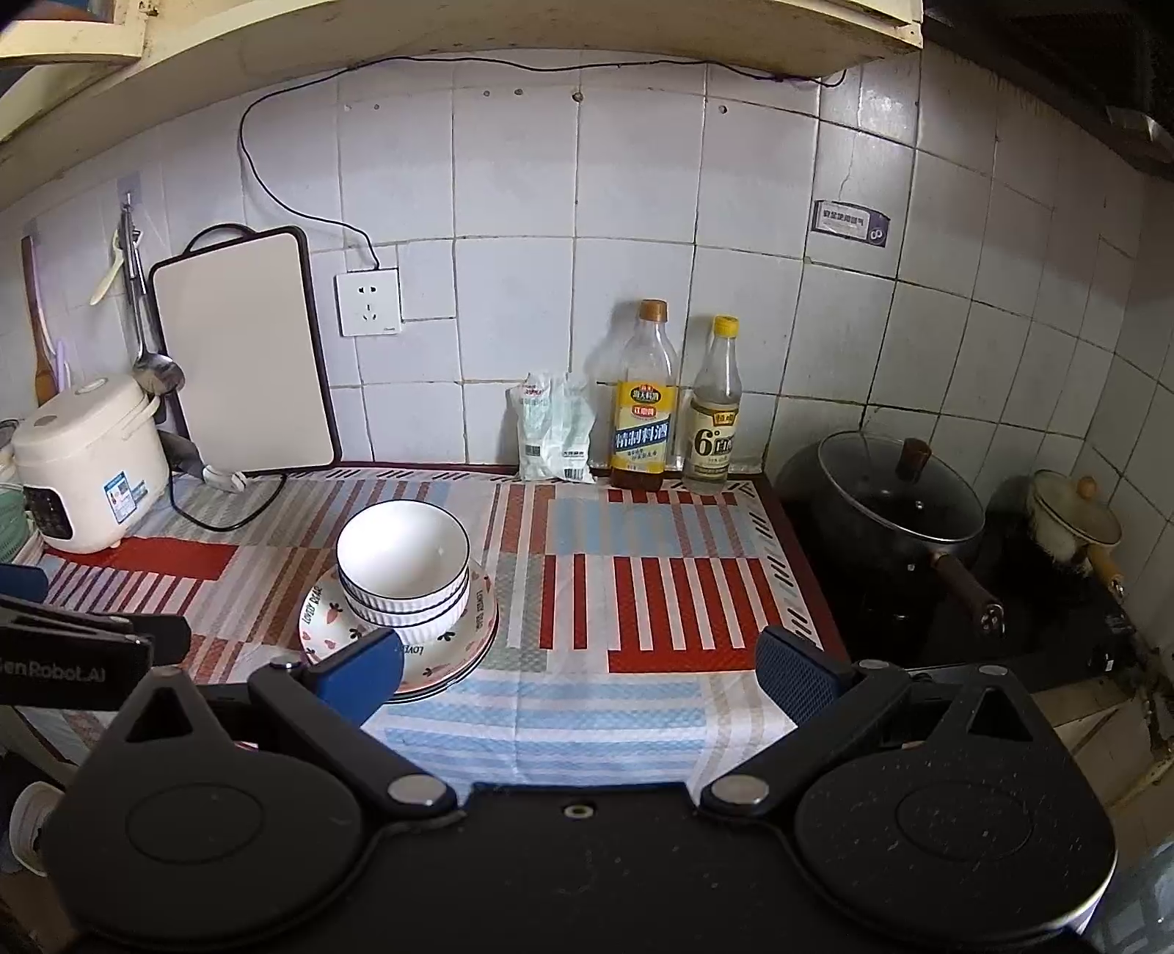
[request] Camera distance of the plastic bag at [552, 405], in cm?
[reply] 73.3 cm.
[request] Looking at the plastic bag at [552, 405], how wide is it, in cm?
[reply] 9.9 cm.
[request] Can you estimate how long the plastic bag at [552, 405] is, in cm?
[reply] 14.1 cm.
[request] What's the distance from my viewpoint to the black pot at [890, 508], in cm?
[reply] 57.8 cm.
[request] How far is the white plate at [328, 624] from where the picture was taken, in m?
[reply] 0.503 m.
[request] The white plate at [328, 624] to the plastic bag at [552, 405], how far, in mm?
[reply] 407 mm.
